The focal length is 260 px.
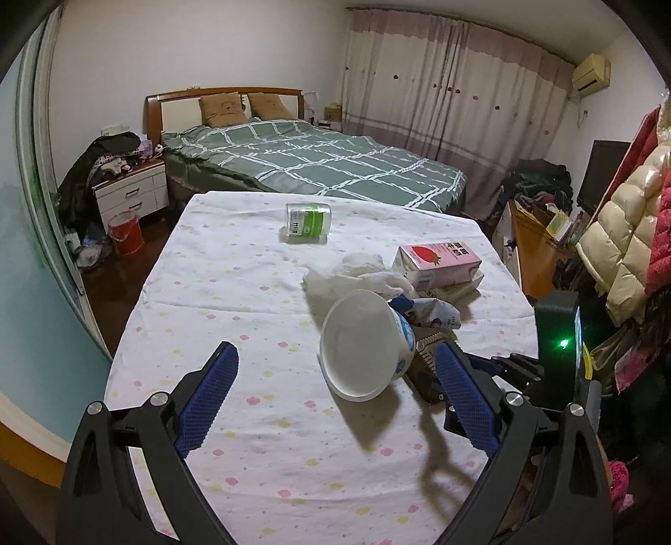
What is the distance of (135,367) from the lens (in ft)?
0.648

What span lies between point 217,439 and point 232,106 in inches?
102.40

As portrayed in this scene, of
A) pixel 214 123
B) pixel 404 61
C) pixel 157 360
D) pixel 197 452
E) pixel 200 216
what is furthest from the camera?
pixel 404 61

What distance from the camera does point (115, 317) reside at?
101.5 centimetres

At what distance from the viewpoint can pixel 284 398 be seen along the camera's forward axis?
8.44 inches

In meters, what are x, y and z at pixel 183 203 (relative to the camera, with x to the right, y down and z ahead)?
(-1.090, -0.532, 1.600)

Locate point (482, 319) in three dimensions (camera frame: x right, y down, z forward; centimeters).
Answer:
(22.5, 6.4, 33.6)

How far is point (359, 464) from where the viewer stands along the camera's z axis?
173 millimetres

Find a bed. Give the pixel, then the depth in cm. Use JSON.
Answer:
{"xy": [315, 154], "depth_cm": 162.4}

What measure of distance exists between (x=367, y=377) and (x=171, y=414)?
172 mm

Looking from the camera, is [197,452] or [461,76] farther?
[461,76]

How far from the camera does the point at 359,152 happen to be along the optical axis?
6.166 ft

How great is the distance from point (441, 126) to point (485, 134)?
21.78 inches

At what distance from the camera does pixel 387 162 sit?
176.3cm

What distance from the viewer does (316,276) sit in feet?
1.009

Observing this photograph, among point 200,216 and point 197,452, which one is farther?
point 200,216

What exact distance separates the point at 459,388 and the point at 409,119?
3480 millimetres

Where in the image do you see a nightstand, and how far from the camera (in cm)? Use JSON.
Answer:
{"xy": [132, 193], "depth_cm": 136.7}

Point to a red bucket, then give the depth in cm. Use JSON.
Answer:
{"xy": [125, 236], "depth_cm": 129.1}

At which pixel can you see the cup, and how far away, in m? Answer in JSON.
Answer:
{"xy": [365, 340], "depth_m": 0.223}

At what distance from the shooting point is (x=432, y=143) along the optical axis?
2.743m
